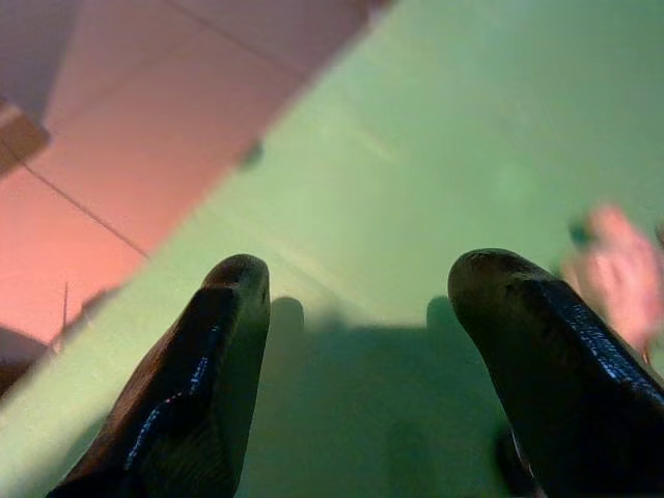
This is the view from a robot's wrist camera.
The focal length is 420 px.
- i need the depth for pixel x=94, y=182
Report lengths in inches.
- 31.0 inches.
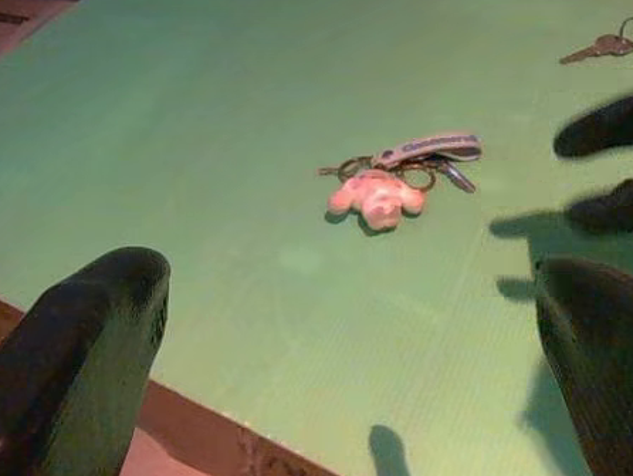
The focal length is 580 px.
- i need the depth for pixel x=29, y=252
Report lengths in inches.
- 13.6 inches.
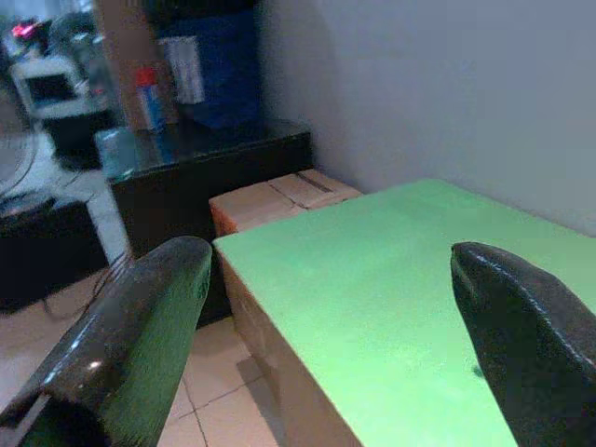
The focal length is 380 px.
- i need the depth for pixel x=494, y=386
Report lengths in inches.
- 3.3 inches.
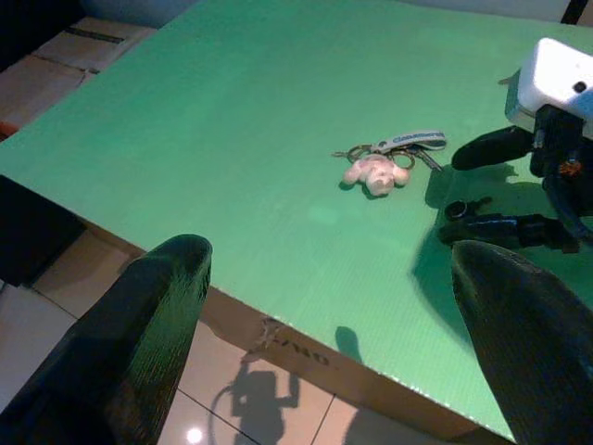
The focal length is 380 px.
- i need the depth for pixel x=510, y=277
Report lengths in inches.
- 3.0 inches.
